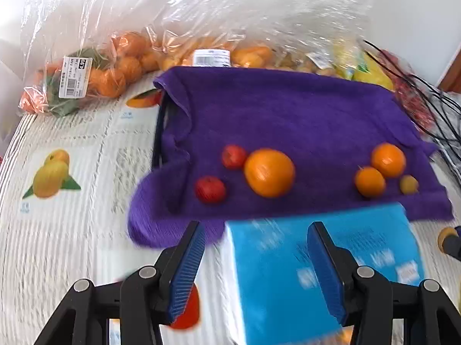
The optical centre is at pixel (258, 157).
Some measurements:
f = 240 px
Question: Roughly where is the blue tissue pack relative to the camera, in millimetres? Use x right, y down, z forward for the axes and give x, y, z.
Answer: (11, 81, 119)

